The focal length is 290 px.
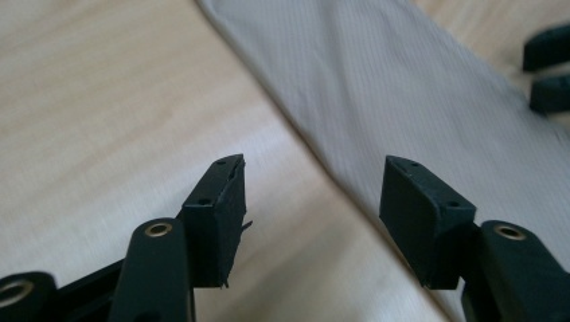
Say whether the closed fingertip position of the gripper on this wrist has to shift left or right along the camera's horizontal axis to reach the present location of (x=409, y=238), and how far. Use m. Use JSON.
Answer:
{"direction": "right", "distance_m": 0.024}

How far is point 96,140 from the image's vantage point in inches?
4.87

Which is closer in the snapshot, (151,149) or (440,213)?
(440,213)

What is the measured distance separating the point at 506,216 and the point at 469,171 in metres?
0.03

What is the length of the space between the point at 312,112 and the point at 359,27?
0.07 m

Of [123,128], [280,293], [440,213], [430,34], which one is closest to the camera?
[440,213]

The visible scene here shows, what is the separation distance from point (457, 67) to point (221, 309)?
17.8 cm

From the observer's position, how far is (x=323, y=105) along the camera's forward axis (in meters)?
0.15

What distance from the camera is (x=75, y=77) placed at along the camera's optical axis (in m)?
0.14

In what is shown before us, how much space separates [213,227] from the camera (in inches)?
2.76

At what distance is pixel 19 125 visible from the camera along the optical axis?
12.2 cm

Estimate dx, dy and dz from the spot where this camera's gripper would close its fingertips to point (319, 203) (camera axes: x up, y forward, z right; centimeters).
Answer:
(-1.0, 1.1, 0.5)

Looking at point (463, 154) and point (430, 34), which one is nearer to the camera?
point (463, 154)

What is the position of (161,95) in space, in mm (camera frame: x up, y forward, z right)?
(31, 138, -58)

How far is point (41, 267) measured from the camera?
101 millimetres

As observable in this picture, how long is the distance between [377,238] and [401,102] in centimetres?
7.5

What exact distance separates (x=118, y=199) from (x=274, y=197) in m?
0.06

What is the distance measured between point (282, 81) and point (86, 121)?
0.302ft

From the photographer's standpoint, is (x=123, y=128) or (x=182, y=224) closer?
(x=182, y=224)

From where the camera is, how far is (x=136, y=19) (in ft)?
0.51

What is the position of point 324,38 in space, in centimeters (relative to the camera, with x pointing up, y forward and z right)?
(7.1, 16.8, 2.3)

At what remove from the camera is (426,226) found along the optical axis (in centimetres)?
7.0

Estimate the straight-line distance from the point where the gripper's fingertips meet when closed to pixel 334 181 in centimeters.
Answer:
2.1

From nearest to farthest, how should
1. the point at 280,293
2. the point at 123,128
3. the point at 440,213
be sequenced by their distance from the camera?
1. the point at 440,213
2. the point at 280,293
3. the point at 123,128

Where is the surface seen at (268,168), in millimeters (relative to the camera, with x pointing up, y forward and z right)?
(-3, 128, -7)

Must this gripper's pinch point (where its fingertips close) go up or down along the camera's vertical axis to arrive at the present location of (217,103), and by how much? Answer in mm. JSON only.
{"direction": "up", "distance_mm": 35}

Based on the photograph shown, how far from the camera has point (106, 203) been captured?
113mm
